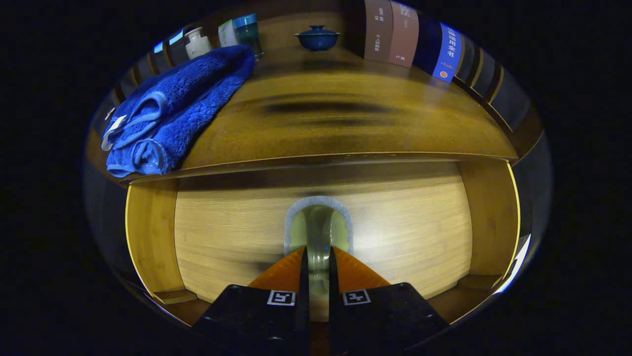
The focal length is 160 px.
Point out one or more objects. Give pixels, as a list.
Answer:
- folded towel [173, 114]
- lidded bowl [317, 38]

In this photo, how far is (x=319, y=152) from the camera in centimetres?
7.9

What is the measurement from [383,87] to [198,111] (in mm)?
149

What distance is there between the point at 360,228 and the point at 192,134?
0.194 metres

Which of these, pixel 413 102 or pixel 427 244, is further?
pixel 427 244

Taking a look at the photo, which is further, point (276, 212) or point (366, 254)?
point (276, 212)

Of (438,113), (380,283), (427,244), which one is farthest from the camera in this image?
(427,244)

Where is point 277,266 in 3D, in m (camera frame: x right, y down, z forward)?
(-0.031, 0.068, 0.100)

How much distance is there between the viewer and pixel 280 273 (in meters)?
0.090

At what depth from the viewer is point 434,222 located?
0.175 meters

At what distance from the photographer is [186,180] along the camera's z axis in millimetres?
210

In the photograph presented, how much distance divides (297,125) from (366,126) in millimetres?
40

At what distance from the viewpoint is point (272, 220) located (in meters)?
0.187

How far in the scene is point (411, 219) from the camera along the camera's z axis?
17.9 centimetres

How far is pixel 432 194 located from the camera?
18.9cm

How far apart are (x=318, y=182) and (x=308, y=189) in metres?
0.015

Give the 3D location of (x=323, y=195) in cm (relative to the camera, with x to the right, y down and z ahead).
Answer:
(0.4, 1.4, 19.4)

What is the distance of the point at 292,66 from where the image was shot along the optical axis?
133mm
